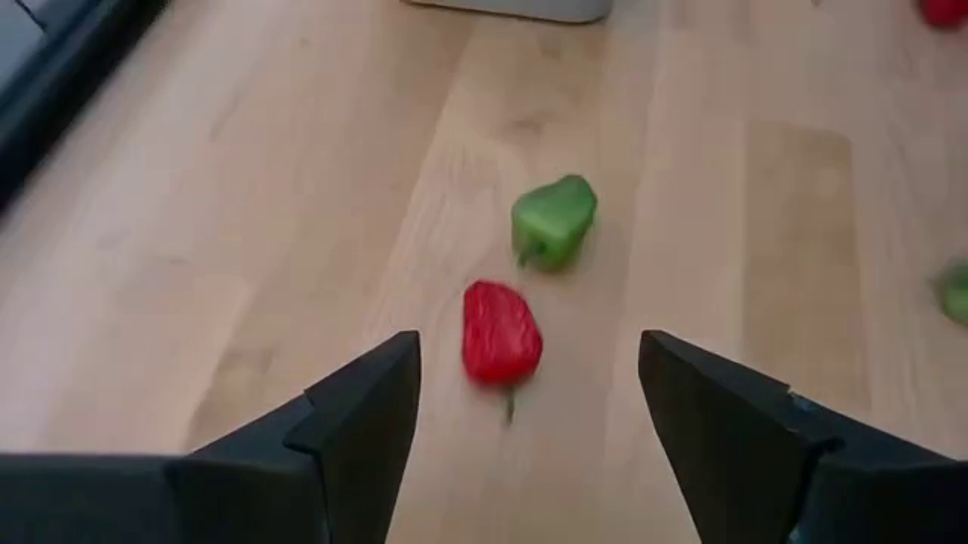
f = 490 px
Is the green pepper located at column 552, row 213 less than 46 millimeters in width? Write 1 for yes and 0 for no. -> 1
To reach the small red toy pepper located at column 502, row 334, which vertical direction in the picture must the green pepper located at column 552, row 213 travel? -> down
